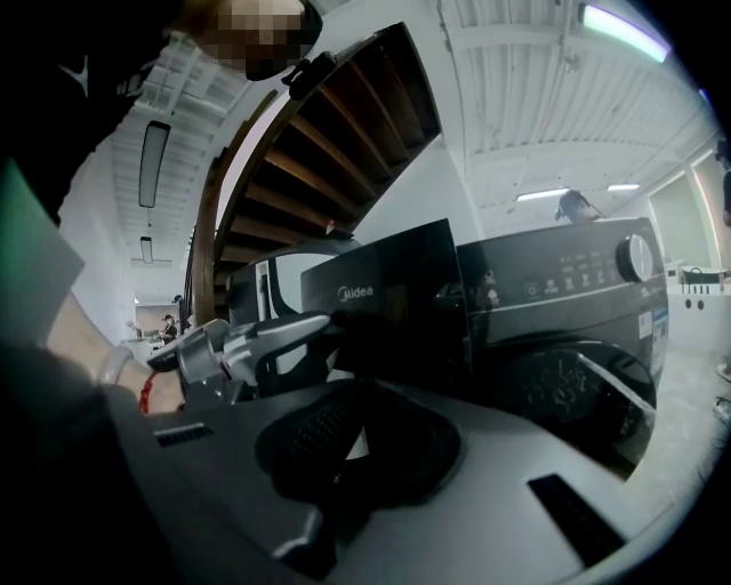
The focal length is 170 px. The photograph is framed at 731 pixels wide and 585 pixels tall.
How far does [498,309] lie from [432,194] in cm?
186.6

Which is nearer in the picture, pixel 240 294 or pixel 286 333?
pixel 286 333

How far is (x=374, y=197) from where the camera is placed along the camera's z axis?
1.79m

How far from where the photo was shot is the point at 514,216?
3.19 meters

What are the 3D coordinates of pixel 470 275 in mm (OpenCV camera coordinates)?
(134, -22, 205)

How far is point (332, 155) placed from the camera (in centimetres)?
112.0

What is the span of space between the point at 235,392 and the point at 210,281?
1496 millimetres

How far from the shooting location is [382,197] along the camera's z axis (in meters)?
1.81

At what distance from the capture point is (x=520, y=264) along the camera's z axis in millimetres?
173

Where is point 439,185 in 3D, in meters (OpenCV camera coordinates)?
(0.769, -1.152, 1.594)

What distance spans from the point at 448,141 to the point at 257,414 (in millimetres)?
2472

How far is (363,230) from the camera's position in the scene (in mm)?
1913

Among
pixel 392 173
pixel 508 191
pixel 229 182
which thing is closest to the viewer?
pixel 229 182

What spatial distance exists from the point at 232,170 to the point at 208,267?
0.80 metres

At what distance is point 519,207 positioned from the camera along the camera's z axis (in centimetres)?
296.4

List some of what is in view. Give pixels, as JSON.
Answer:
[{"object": "round dial", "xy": [634, 258]}]

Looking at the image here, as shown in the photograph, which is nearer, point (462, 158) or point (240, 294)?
point (240, 294)

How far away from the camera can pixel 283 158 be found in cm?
94.8
